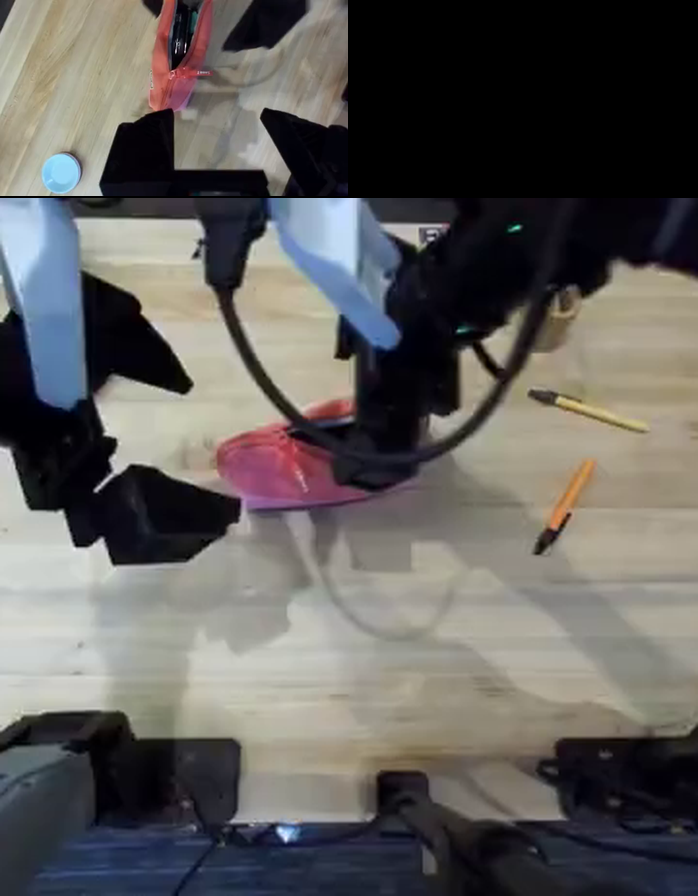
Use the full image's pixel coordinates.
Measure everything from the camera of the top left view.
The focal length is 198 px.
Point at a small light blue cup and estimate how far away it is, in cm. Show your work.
Location: (61, 172)
Edge pixels: (41, 172), (81, 172)
Size in the image = 81 − 41 = 40 px
True size ≈ 8.5 cm
Distance = focal length × true size / size in the image = 198 × 8.5 / 40 = 42.1 cm
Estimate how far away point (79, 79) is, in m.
0.430
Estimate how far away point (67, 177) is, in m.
0.410
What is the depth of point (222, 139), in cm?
39.6
